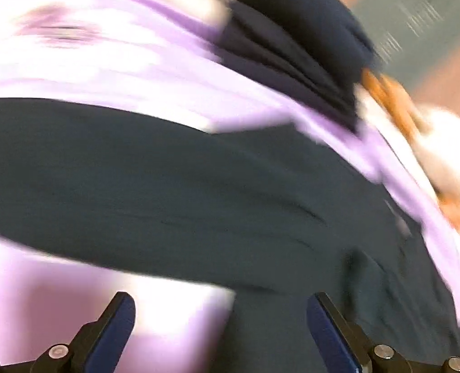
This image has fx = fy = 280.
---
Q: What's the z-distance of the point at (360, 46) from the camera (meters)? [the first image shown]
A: 0.411
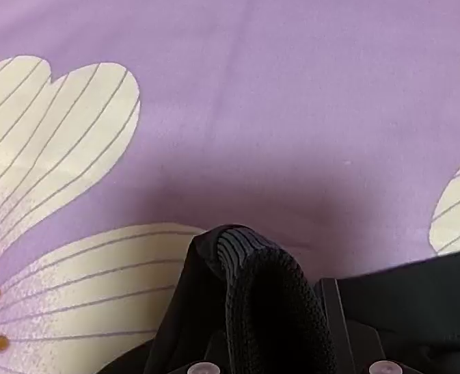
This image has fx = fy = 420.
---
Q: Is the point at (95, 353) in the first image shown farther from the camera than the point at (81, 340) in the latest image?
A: No.
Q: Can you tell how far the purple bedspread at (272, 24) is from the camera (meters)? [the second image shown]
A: 0.167
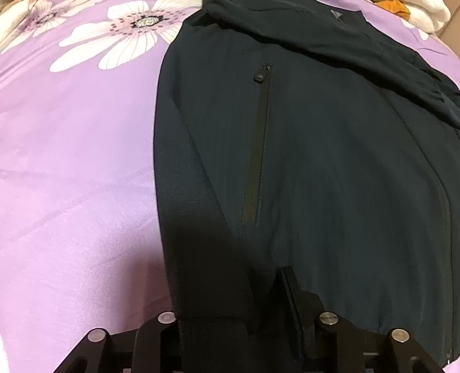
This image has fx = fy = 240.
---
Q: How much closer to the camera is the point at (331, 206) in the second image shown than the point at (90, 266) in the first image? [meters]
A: 0.028
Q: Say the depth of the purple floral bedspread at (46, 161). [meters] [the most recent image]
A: 0.139
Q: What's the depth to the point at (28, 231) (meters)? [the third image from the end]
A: 0.148
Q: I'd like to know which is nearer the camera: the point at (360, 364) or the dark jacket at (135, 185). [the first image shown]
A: point at (360, 364)
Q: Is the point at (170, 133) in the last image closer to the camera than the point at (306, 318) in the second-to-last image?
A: No.
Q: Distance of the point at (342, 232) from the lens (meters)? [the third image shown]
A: 0.132
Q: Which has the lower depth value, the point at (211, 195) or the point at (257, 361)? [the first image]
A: point at (257, 361)
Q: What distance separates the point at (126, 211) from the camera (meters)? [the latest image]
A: 0.130
